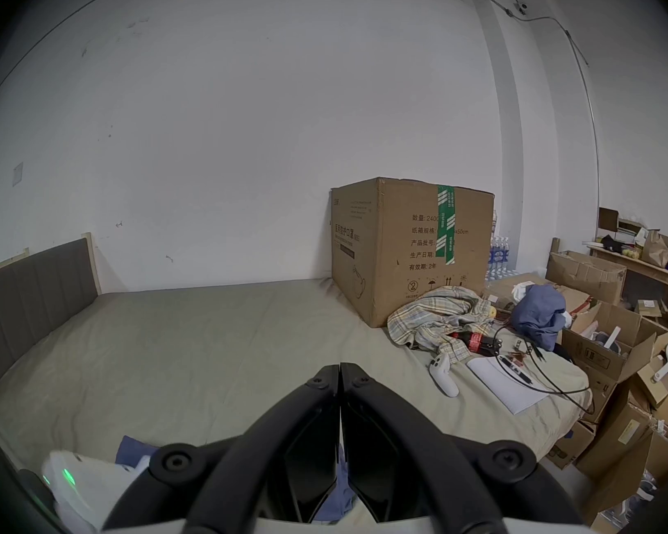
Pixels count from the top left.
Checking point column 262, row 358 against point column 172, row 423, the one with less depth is point column 172, row 423.
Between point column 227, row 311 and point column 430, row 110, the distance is 163.5cm.
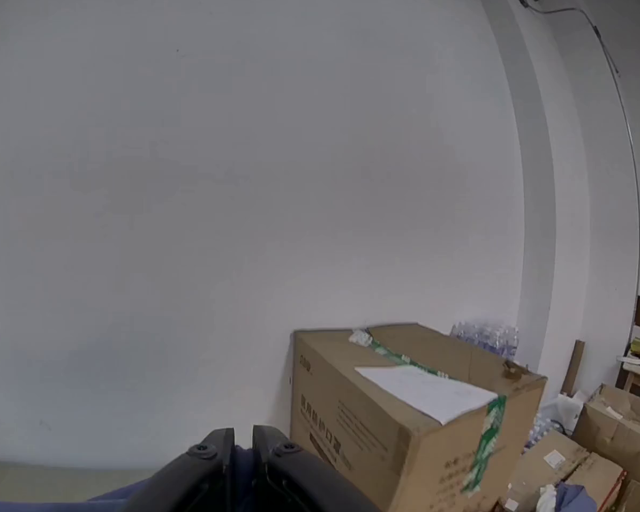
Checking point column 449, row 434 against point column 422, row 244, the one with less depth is point column 449, row 434.
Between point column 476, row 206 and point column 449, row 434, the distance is 114.3cm.
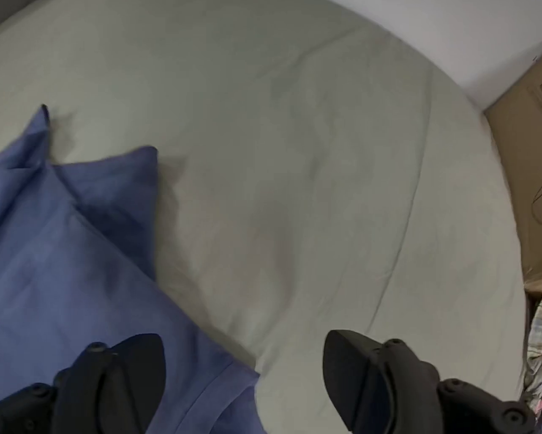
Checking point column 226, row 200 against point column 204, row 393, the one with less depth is point column 204, row 393.
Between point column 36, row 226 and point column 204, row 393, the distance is 16.5cm.
